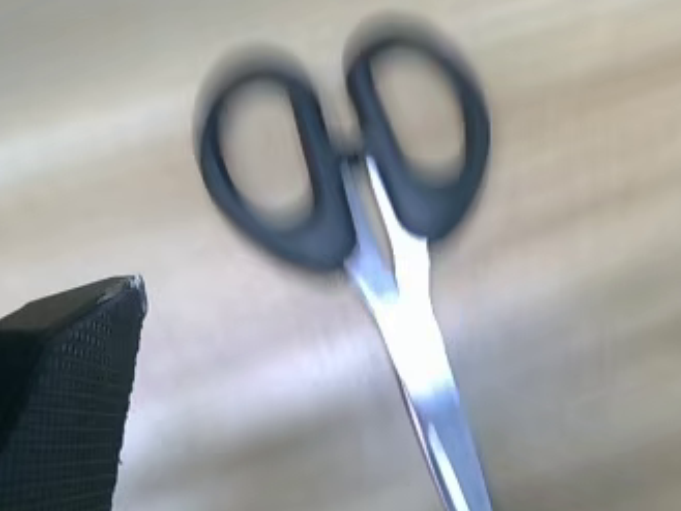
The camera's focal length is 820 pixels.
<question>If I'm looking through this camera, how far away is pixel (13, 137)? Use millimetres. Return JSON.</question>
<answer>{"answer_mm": 184}</answer>
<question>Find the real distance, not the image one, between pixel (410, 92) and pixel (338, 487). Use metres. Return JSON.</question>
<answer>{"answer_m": 0.091}</answer>
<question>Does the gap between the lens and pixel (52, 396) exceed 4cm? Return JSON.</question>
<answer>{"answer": true}</answer>
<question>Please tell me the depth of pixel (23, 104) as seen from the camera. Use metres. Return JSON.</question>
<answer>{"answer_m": 0.186}</answer>
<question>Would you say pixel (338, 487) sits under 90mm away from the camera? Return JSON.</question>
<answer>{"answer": false}</answer>
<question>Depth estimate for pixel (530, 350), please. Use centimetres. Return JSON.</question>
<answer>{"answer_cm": 17.7}</answer>
